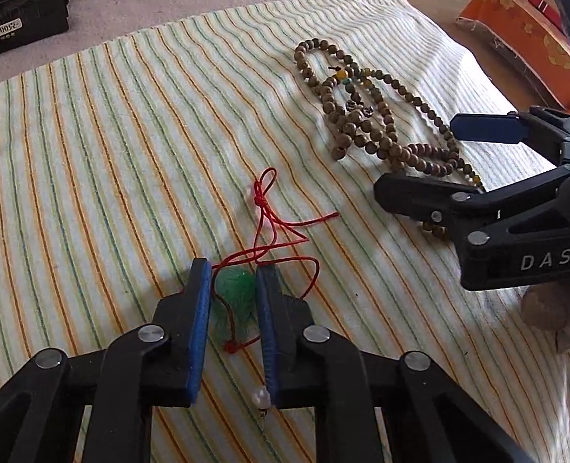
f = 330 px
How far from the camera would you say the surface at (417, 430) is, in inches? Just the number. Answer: 2.2
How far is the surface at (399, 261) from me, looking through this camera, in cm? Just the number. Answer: 14.7
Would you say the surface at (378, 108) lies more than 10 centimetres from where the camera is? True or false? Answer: True
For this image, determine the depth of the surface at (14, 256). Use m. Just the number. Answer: 0.100
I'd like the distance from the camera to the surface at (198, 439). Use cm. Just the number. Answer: 9.6
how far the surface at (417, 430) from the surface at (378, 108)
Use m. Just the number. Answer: 0.177
